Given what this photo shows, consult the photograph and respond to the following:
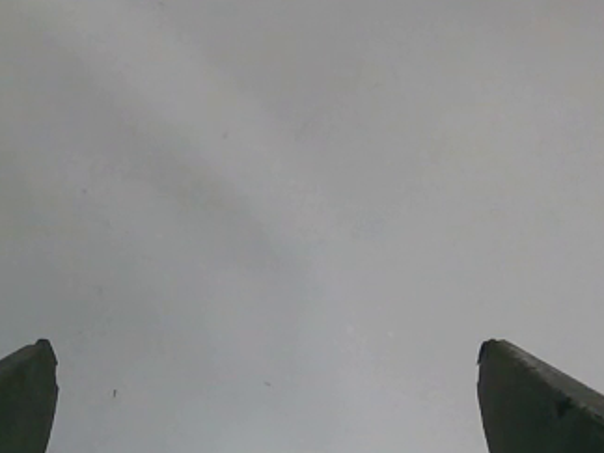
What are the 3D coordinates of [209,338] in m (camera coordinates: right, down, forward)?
(-0.034, 0.041, 0.266)

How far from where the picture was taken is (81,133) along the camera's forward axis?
0.845 feet

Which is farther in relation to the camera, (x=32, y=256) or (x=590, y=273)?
(x=590, y=273)

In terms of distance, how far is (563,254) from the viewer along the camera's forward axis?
0.951ft

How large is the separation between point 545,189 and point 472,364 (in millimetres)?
74

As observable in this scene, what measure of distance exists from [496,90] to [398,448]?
0.143 metres

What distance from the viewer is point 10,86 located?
25.3cm

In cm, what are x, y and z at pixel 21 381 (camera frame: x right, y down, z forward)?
(-5.0, 2.7, 12.5)

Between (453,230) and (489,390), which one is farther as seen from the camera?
(453,230)

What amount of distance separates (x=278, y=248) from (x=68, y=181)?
0.079 meters

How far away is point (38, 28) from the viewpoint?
0.837 feet

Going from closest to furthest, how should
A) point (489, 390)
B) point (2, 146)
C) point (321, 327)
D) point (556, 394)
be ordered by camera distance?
point (556, 394) < point (489, 390) < point (2, 146) < point (321, 327)

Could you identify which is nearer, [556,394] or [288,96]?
[556,394]

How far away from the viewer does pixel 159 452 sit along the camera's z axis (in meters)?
0.263

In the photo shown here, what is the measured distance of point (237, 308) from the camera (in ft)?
0.878

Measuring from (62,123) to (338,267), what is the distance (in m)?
0.112

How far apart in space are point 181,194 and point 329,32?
3.17 inches

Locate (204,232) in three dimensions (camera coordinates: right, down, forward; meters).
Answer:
(-0.036, 0.002, 0.265)

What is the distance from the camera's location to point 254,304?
0.882ft

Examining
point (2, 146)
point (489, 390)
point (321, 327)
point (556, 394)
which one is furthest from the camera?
point (321, 327)

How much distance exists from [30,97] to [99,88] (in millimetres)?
24

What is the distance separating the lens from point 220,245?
0.874 ft

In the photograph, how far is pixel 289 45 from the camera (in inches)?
10.66
